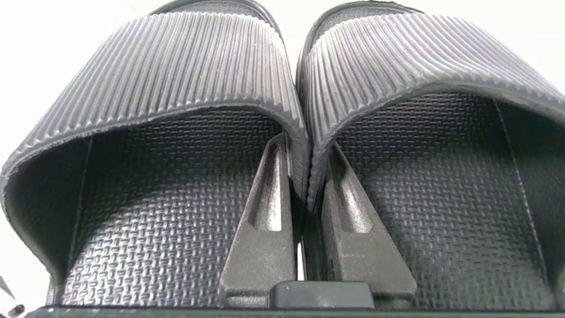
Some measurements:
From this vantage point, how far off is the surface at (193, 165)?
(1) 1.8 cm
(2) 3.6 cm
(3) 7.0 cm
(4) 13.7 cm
(4)
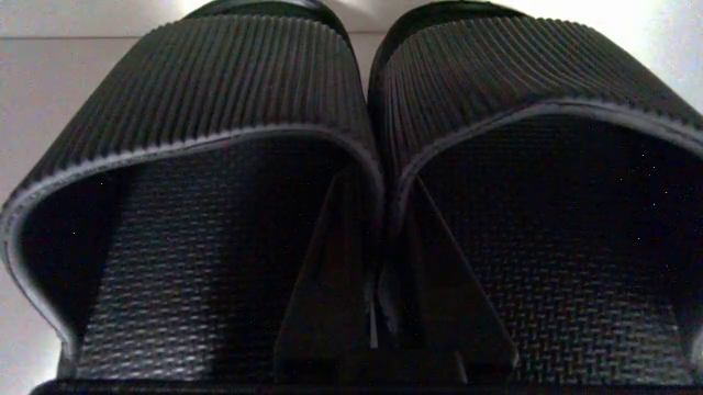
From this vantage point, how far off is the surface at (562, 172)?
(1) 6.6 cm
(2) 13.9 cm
(2)
